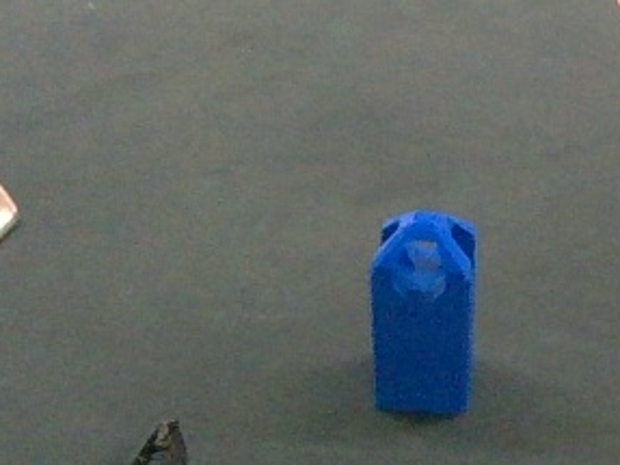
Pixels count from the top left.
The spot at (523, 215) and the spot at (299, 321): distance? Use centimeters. 19.4 cm.
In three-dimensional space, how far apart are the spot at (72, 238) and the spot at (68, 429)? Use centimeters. 19.1 cm.
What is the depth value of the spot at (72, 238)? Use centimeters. 60.0 cm.
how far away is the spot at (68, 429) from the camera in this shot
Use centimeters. 43.5 cm.
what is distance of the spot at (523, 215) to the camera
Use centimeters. 59.6 cm.
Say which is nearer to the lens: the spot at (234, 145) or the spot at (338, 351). The spot at (338, 351).
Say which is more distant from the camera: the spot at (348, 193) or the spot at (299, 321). The spot at (348, 193).
